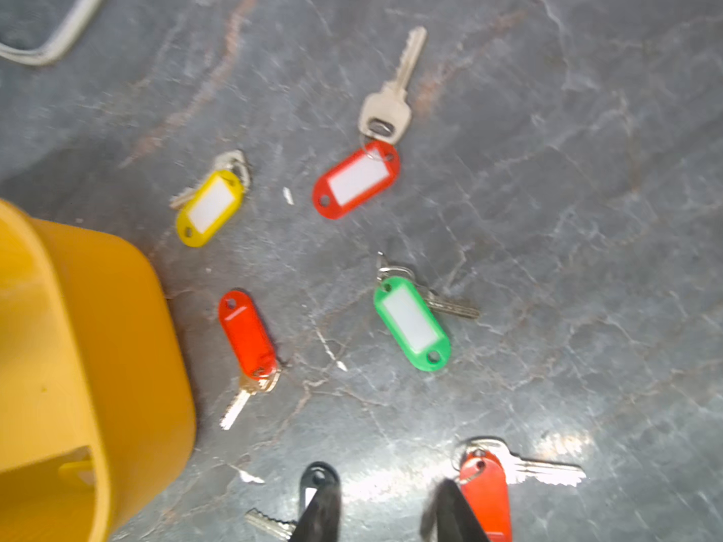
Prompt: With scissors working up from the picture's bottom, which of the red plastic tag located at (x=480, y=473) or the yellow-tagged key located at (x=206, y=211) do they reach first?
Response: The red plastic tag.

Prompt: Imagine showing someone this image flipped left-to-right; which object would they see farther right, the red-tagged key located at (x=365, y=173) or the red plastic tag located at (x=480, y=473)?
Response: The red-tagged key.

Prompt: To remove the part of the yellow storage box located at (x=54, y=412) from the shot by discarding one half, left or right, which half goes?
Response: Left.

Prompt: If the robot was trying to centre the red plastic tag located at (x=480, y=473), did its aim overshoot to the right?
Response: No.

